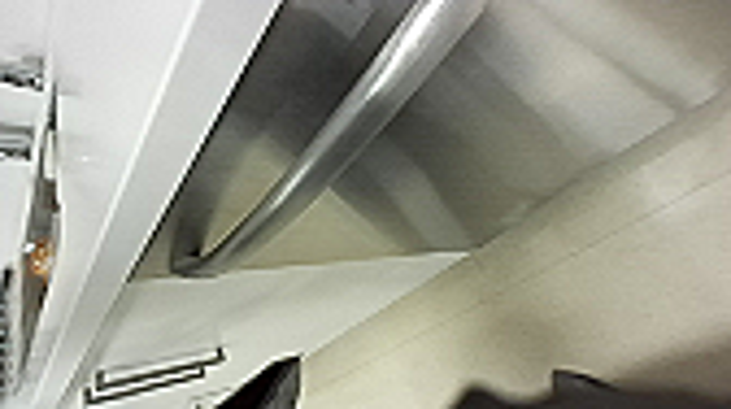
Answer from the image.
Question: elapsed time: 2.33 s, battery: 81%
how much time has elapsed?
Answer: 2.33 s have elapsed.

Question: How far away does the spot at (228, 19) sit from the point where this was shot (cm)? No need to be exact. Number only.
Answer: 19

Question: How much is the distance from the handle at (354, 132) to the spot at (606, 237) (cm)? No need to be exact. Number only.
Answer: 79

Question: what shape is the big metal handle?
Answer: it's a long, rounded bar like a tube.

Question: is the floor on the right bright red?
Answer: no, it's beige.

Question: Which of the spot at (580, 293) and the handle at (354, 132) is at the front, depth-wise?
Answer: handle at (354, 132)

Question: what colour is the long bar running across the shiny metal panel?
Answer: it's silver.

